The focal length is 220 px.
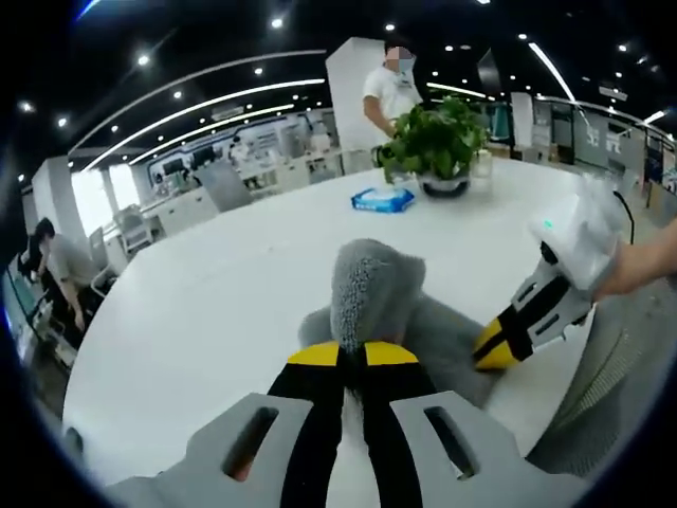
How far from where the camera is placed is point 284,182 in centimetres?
265.2

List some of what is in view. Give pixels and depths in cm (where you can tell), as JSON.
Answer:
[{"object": "potted plant", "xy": [439, 143], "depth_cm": 53.8}, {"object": "large white table", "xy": [212, 307], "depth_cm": 35.2}, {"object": "blue packet", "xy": [383, 198], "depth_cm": 62.0}, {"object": "white shirt", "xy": [391, 95]}]

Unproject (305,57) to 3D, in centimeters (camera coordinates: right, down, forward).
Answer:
(-82.0, -373.6, 320.6)

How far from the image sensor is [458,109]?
0.518 m

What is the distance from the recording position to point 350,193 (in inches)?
33.70

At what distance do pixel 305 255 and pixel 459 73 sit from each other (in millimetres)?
6216

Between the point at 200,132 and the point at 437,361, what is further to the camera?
the point at 200,132

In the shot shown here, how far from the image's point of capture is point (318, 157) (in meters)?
2.885

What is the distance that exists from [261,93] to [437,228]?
5.847m

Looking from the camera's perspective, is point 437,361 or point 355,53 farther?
point 355,53

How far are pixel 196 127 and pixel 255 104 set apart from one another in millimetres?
1612

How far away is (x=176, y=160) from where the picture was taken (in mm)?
4043

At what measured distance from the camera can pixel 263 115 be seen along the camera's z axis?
4625 mm

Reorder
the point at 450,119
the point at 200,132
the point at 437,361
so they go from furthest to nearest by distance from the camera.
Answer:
1. the point at 200,132
2. the point at 450,119
3. the point at 437,361

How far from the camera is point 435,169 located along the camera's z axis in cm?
57.2

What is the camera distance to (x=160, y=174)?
392.4 cm

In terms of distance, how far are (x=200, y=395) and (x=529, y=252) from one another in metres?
0.593

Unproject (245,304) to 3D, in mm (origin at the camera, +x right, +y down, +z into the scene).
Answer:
(-174, 99, 352)
